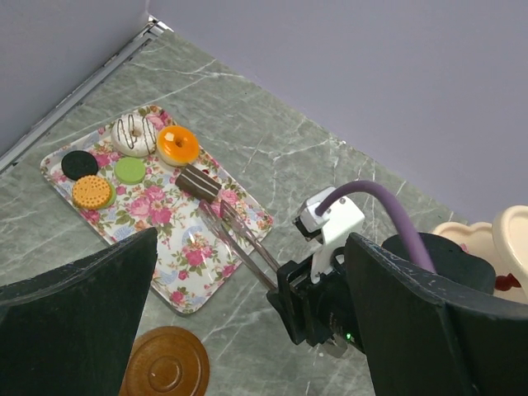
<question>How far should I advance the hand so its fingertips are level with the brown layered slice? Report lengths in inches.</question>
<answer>10.1</answer>
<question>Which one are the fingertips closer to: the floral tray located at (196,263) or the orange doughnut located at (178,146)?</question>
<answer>floral tray</answer>
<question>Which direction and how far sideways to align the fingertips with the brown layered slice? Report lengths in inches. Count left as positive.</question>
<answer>4.2</answer>
